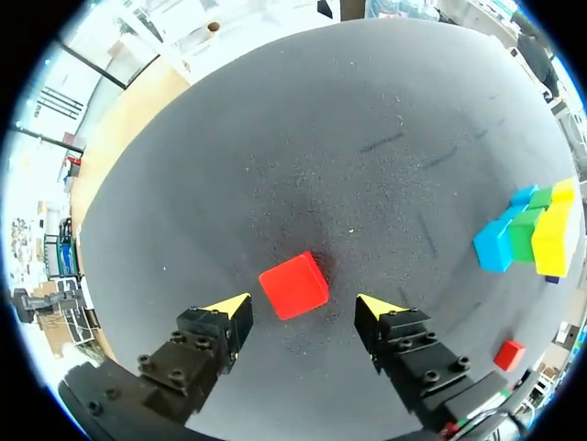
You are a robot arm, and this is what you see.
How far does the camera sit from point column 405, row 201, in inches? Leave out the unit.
4.8
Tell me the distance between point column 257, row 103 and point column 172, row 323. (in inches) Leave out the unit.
8.6
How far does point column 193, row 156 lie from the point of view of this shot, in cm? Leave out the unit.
14.5
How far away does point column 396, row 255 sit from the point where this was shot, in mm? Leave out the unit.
120
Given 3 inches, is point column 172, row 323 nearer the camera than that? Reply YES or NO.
NO.
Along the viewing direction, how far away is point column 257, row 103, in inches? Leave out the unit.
5.6
